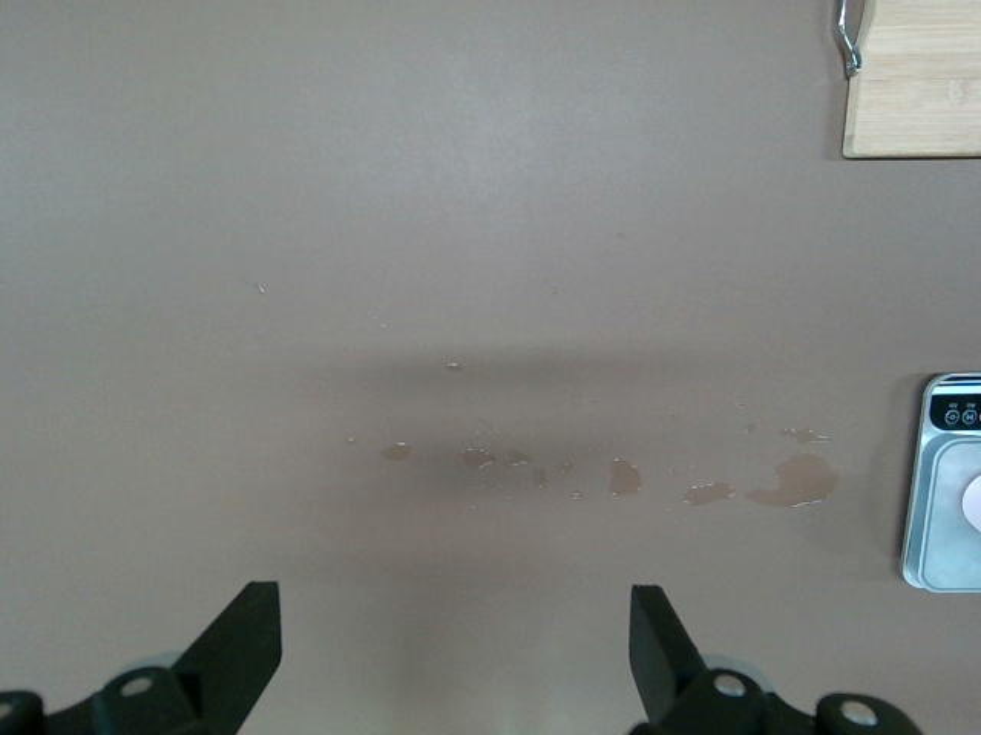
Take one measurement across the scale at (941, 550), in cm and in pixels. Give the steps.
True span ≈ 19.4 cm
Edge pixels: (941, 375), (941, 591)
Span in the image = 591 − 375 = 216 px
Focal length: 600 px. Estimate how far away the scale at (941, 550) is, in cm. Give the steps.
Distance = focal length × true span ÷ span in the image = 600 × 19.4 ÷ 216 = 53.9 cm
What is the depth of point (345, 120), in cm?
47.9
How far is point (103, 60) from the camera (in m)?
0.47
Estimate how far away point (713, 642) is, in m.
0.58
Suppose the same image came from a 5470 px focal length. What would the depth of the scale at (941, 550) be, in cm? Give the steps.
Distance = focal length × true span ÷ span in the image = 5470 × 19.4 ÷ 216 = 491.3 cm
